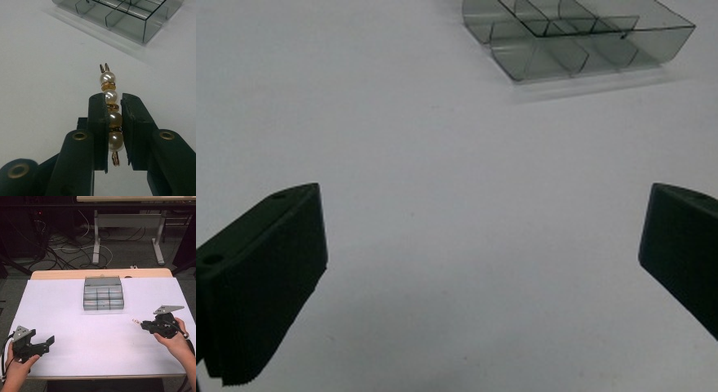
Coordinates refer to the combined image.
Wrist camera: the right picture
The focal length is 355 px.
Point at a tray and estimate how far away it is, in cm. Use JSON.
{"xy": [570, 38], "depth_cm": 27.9}
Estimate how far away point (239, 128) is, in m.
0.212
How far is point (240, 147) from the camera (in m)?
0.202
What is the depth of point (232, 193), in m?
0.182
